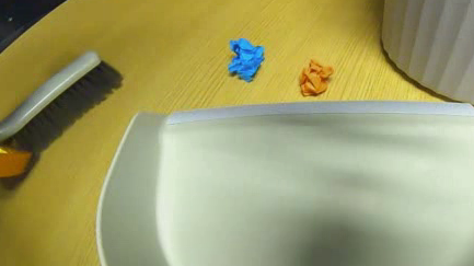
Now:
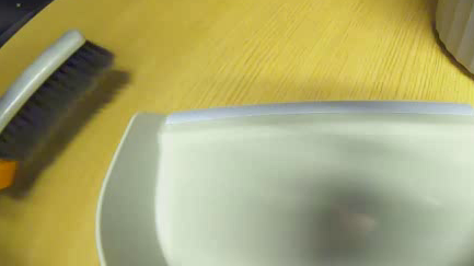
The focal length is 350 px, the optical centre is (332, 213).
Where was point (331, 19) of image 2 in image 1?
[287, 40]
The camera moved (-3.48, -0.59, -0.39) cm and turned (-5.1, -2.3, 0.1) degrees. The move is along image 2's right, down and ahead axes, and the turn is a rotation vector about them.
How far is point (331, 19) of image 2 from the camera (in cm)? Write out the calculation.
Same point in image 1: (287, 40)
Lens distortion: too large to triangulate
Estimated depth ≈ 32.4 cm
